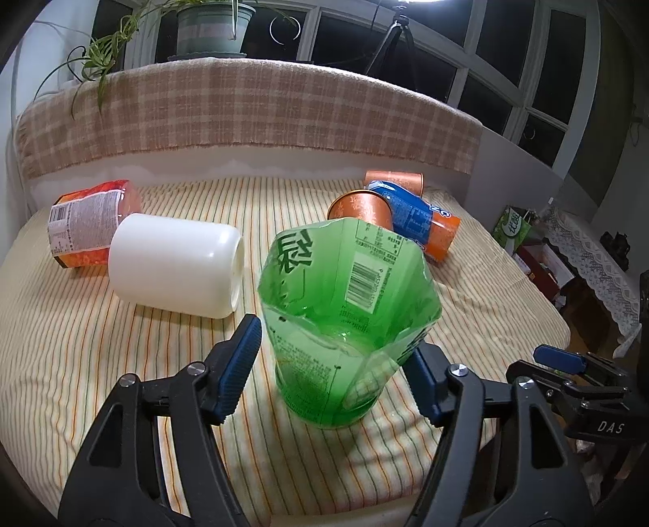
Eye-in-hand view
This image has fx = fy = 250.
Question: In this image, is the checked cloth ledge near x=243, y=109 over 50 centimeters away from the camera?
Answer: no

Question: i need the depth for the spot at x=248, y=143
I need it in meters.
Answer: 0.329 meters

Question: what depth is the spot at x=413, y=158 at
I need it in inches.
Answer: 16.9 inches

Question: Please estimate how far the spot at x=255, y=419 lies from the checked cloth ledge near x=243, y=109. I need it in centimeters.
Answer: 35.6 centimeters

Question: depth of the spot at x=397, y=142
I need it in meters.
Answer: 0.397 meters

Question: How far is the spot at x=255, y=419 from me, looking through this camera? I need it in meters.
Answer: 0.130 meters

